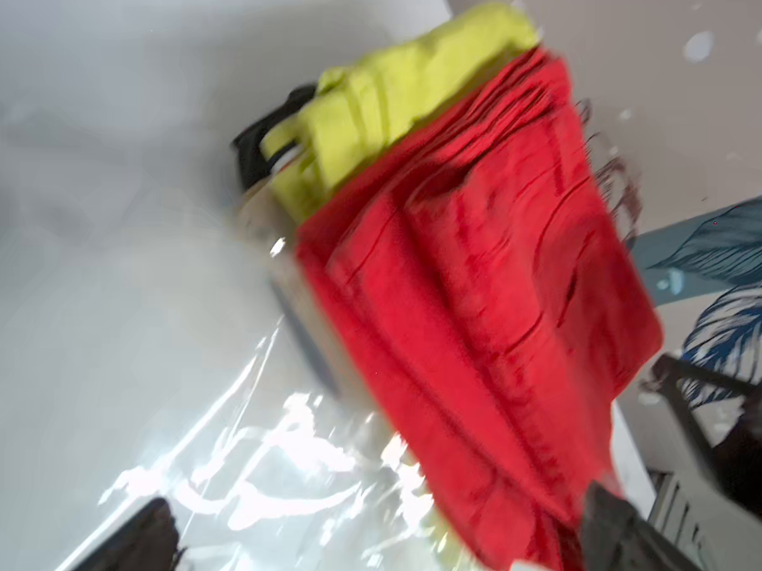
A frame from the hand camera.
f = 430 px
In the approach direction, what's the distance between the fingertips and the red trousers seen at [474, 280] in inches? Number only.

4.0

Would the gripper have to move left or right to meet the red trousers?

right

